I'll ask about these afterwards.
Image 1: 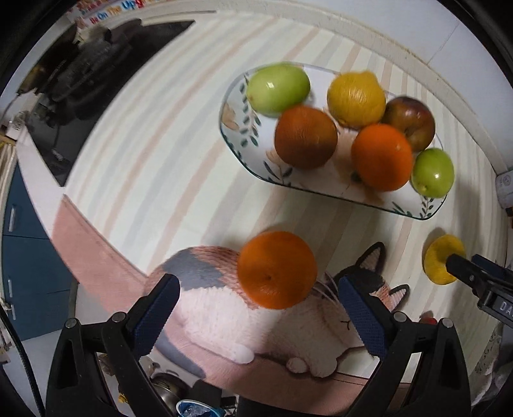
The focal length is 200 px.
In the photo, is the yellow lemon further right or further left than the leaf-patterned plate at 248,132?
right
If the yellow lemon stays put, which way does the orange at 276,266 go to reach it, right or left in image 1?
right
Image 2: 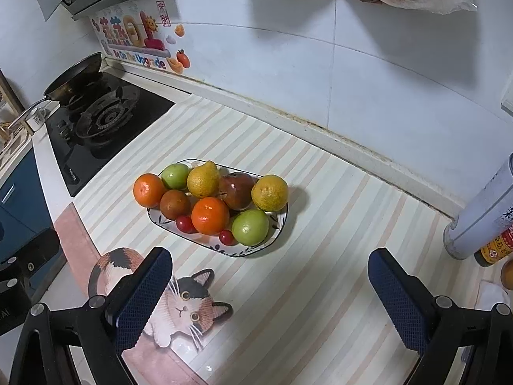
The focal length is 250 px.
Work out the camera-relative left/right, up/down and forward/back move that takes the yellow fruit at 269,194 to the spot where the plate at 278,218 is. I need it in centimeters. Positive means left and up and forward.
[-1.5, -4.1, 4.1]
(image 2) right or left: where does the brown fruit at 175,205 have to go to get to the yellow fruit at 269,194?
right
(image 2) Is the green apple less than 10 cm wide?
yes
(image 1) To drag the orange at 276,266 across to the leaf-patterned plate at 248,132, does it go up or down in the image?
up
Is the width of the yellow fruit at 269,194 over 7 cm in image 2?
no
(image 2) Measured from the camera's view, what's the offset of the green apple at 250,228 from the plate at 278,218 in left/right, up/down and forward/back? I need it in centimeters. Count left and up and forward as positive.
[4.4, -0.9, -4.6]
